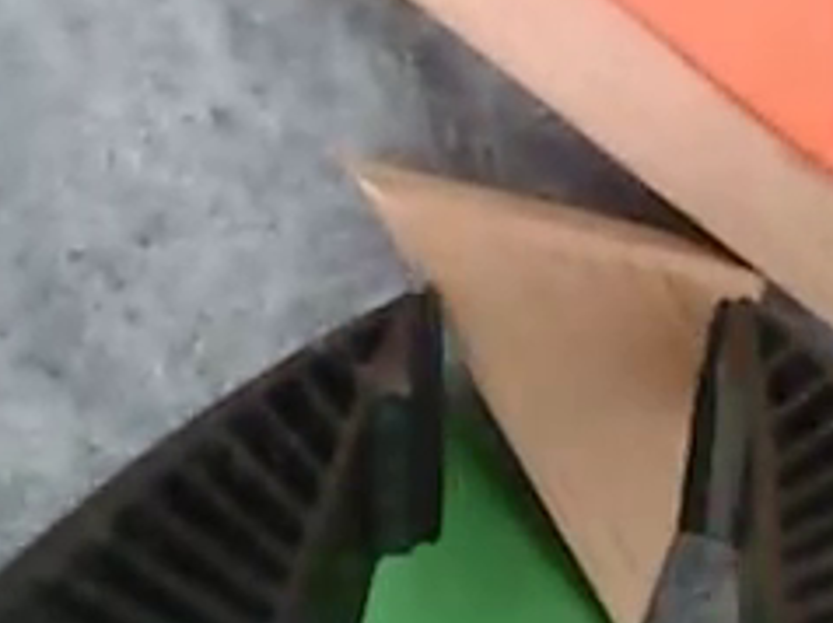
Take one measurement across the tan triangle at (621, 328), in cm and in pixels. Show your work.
Actual span ~ 2.2 cm
Edges: (488, 406), (733, 263)
Apparent span = sqrt((733 - 488)**2 + (406 - 263)**2) = 284 px
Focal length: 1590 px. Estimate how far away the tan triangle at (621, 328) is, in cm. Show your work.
Distance = focal length * actual span / apparent span = 1590 * 2.2 / 284 = 12.3 cm
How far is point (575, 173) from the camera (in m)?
0.130
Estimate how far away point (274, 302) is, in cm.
13.1
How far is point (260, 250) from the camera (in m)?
0.130
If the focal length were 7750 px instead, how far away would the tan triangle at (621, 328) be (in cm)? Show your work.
Distance = focal length * actual span / apparent span = 7750 * 2.2 / 284 = 60.0 cm
